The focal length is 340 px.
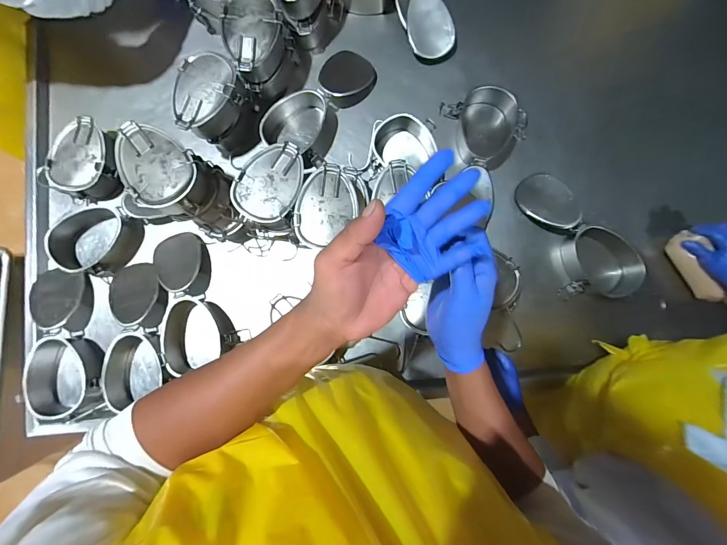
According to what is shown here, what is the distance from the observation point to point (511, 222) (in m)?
0.78

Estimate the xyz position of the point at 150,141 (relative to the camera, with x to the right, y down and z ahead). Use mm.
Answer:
(-377, -231, 601)

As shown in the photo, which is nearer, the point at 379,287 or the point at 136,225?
the point at 379,287

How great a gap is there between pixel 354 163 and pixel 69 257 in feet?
2.18

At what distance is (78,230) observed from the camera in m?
0.75

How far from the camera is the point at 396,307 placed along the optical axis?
13.11 inches

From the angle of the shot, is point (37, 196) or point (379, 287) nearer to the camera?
point (379, 287)

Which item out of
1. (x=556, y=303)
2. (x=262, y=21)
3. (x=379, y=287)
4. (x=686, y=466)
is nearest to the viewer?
(x=379, y=287)

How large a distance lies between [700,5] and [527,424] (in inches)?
49.96

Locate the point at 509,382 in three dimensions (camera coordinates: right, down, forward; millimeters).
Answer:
(297, 222, 689)

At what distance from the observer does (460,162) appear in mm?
815

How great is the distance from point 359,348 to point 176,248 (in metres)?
0.47

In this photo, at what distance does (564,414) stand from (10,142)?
1.48 m

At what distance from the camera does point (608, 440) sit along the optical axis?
0.54 metres

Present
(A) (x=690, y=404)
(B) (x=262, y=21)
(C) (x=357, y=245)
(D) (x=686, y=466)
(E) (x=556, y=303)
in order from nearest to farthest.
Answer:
(C) (x=357, y=245) → (D) (x=686, y=466) → (A) (x=690, y=404) → (B) (x=262, y=21) → (E) (x=556, y=303)

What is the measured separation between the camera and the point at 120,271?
0.77 m

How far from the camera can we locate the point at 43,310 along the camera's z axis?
75.2 centimetres

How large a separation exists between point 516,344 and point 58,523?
0.75 metres

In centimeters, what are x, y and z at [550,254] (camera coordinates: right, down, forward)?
(43.3, -4.1, 78.5)

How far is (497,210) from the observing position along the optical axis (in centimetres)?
79.7

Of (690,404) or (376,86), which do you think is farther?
(376,86)

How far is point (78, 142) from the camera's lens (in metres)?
0.74

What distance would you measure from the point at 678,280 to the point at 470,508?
0.85m
